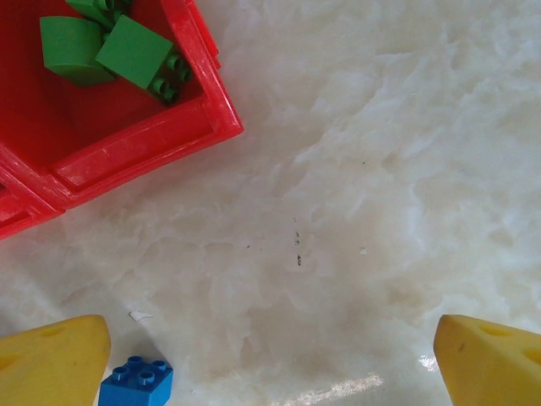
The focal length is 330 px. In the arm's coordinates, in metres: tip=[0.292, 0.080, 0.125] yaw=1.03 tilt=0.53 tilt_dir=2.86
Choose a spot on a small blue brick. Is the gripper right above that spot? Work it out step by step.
Small blue brick: at (136, 384)
Where the gripper would land: (299, 274)
Gap right in the picture ≈ -0.093 m
Gap up in the picture ≈ -0.061 m
Picture right, in the arm's axes = (cos(yaw), sin(yaw)) = (cos(1.03), sin(1.03)) = (0.515, 0.857)
Picture up, in the arm's axes = (-sin(yaw), cos(yaw)) = (-0.857, 0.515)
Move = gap right × picture right + gap up × picture up = -0.093 × (0.515, 0.857) + (-0.061) × (-0.857, 0.515) = (0.004, -0.111) m
Target = tip + move = (0.292, 0.080) + (0.004, -0.111) = (0.296, -0.031) m
Length of the move = √(0.004² + (-0.111)²) = 0.111 m
Lined up (within 0.02 m)? 0.111 ≥ 0.02, so no
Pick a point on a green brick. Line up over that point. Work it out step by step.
Green brick: at (72, 40)
Where the gripper would land: (299, 274)
Gap right in the picture ≈ -0.135 m
Gap up in the picture ≈ 0.144 m
Picture right, in the arm's axes = (cos(yaw), sin(yaw)) = (cos(1.03), sin(1.03)) = (0.515, 0.857)
Picture up, in the arm's axes = (-sin(yaw), cos(yaw)) = (-0.857, 0.515)
Move = gap right × picture right + gap up × picture up = -0.135 × (0.515, 0.857) + 0.144 × (-0.857, 0.515) = (-0.193, -0.042) m
Target = tip + move = (0.292, 0.080) + (-0.193, -0.042) = (0.099, 0.038) m
Length of the move = √((-0.193)² + (-0.042)²) = 0.198 m
Lined up before moving (within 0.02 m)? 0.198 ≥ 0.02, so no
